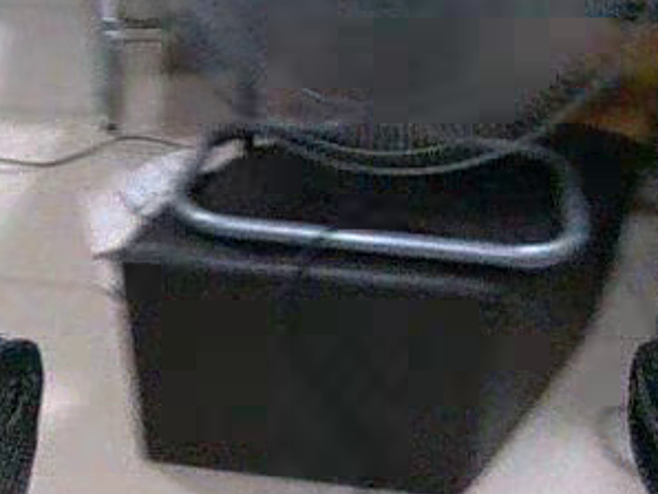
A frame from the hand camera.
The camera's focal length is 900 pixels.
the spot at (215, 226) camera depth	32.6 in.
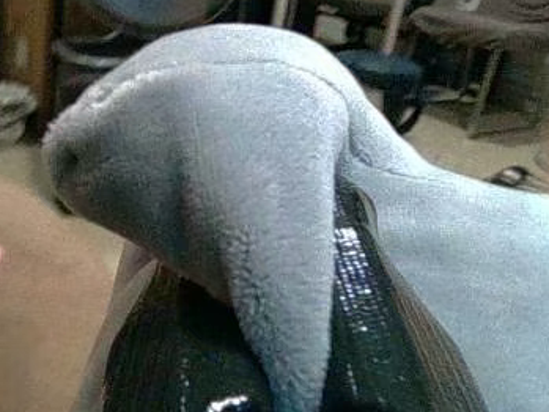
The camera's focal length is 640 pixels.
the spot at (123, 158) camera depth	2.7 in.
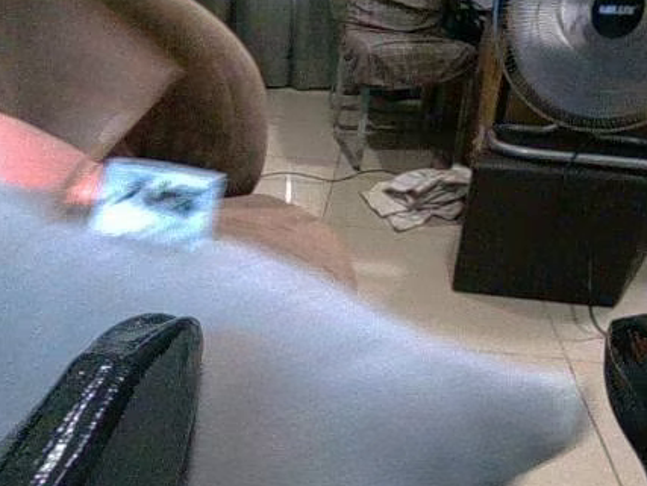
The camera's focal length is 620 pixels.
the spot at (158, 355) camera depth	3.3 in.
